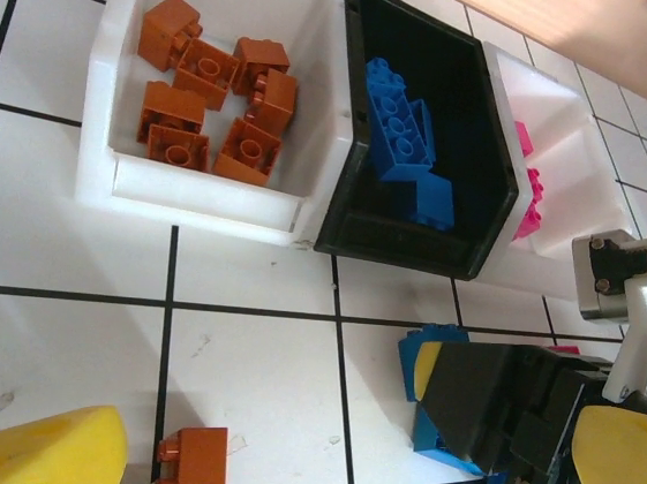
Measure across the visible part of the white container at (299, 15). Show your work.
Real span ≈ 12.2 cm
Opposite edges: (87, 91), (351, 119)
Apparent span = √((351 - 87)² + (119 - 91)²) = 265 px
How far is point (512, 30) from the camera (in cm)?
56.7
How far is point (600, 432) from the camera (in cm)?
8.5
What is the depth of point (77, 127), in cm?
25.1
